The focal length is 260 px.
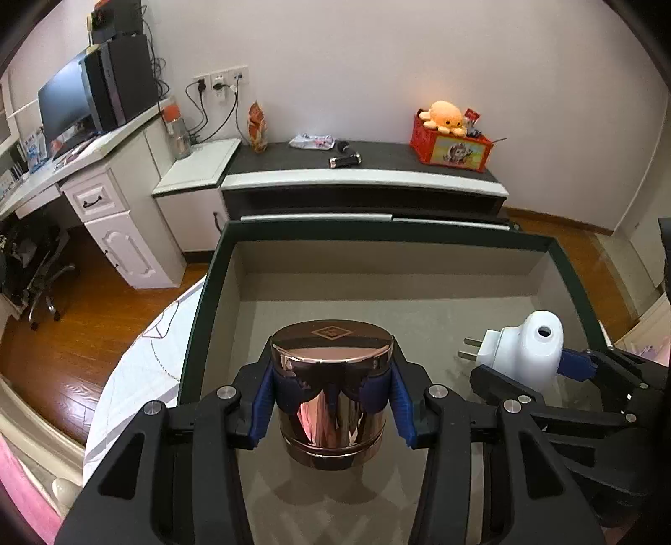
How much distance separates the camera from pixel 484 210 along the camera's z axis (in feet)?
3.199

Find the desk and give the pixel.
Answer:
[97,176]

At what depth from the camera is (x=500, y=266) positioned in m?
0.196

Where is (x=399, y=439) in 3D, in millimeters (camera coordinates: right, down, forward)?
(43, 99, 130)

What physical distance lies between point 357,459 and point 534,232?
195.6cm

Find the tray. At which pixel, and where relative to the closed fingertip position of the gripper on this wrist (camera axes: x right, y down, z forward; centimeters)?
[201,294], offset (-7.0, -2.5, -0.1)

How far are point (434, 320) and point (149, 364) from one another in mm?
222

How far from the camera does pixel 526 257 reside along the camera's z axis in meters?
0.189

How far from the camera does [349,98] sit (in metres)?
0.928

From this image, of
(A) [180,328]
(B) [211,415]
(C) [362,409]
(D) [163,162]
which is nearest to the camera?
(B) [211,415]

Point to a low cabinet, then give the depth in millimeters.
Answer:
(365,180), 858 millimeters

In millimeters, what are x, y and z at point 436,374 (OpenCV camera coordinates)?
(73, 67, 156)

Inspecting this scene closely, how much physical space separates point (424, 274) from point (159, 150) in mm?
1123

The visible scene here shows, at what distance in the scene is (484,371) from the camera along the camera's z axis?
0.121m

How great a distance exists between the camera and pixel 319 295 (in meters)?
0.194

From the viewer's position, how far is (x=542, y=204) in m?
1.346

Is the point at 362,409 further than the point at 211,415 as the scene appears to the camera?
Yes

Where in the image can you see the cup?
(331,398)

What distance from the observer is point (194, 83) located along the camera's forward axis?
77.5 centimetres

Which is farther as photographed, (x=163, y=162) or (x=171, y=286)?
(x=171, y=286)

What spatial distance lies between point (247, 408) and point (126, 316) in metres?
1.308
